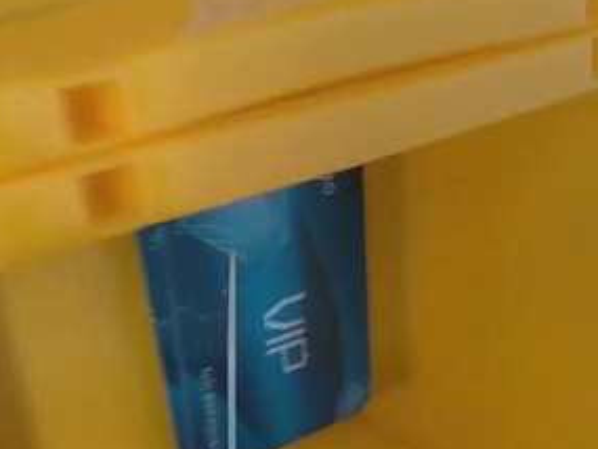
Query: What's the camera's distance to the point at column 382, row 336? Tell me briefly.
Result: The point at column 382, row 336 has a depth from the camera of 23 cm.
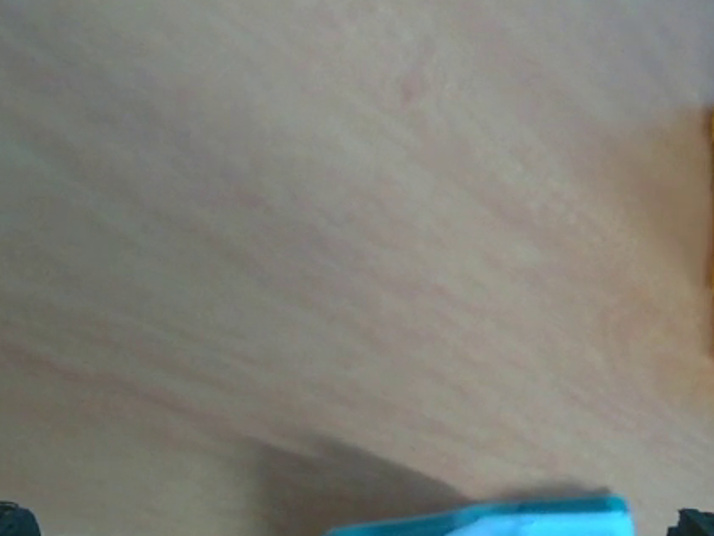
Query: What's the camera's distance to the point at column 663, row 129? Tell me briefly.
Result: The point at column 663, row 129 has a depth from the camera of 34 cm.
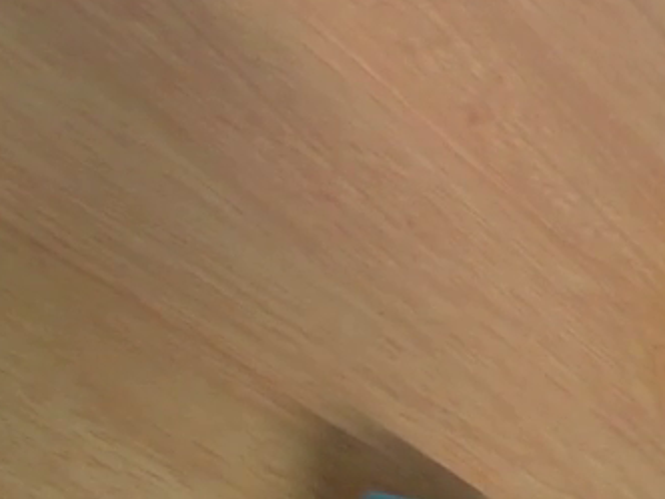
Query: What's the camera's distance to the point at column 261, row 263? Tell me briefly.
Result: The point at column 261, row 263 has a depth from the camera of 22 cm.
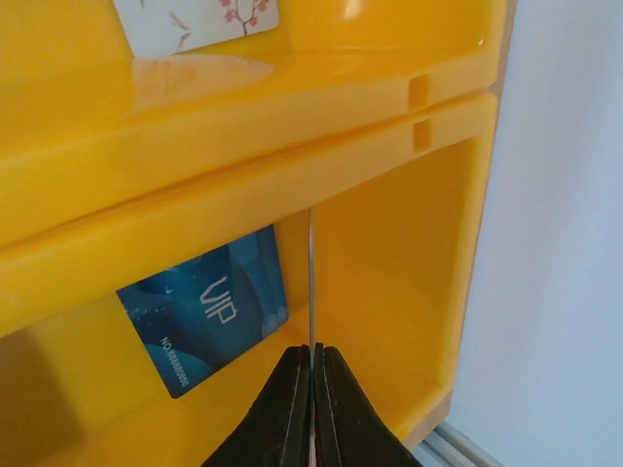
Query: What's the camera's distance to the point at column 558, row 365? Tell me briefly.
Result: The point at column 558, row 365 has a depth from the camera of 30 cm.
